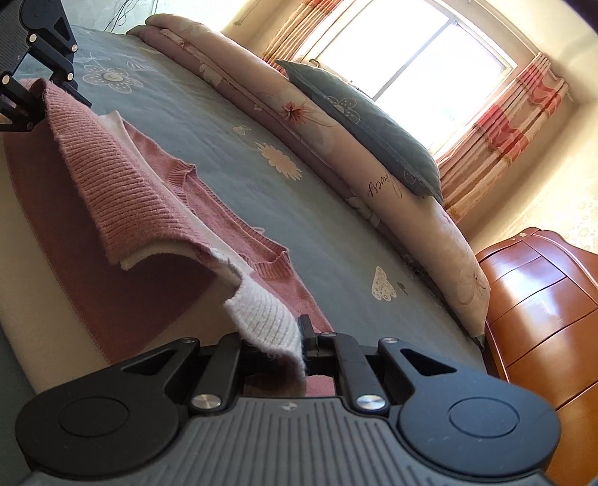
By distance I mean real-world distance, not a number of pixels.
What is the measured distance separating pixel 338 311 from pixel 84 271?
1.028ft

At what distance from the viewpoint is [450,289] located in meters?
0.744

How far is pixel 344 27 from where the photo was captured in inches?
75.19

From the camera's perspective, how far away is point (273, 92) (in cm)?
77.0

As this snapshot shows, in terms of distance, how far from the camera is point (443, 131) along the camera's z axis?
1.924 metres

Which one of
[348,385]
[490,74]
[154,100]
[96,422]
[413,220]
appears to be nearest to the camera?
[96,422]

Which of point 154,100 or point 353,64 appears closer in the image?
point 154,100

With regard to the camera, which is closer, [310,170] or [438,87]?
[310,170]

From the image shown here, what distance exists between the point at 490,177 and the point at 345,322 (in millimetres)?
2159

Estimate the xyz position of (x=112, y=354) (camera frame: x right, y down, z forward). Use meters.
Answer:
(-0.116, 0.063, 0.147)

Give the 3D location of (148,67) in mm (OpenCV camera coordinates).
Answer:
(-412, -554, 594)

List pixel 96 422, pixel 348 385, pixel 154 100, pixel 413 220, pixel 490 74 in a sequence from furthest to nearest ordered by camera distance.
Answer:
pixel 490 74
pixel 413 220
pixel 154 100
pixel 348 385
pixel 96 422

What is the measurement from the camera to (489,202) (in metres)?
1.852

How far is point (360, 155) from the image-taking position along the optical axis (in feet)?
2.444

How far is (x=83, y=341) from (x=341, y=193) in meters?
0.768

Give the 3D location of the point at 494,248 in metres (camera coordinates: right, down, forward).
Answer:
(1.132, -0.049, 1.240)

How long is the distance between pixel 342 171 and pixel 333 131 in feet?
0.411

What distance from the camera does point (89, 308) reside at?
0.156m

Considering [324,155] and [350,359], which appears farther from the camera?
[324,155]

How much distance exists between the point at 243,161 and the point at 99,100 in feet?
1.035

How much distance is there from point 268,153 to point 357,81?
2.060 m

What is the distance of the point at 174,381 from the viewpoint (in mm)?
66

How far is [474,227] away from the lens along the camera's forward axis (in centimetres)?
196.2
